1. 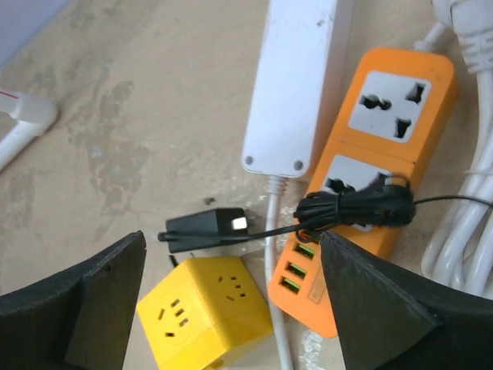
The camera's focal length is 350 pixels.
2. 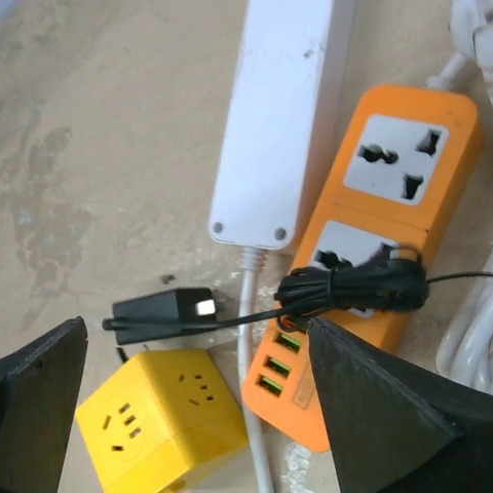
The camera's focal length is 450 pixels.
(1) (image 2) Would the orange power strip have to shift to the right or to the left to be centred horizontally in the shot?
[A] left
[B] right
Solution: [A]
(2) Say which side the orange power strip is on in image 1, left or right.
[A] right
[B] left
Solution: [A]
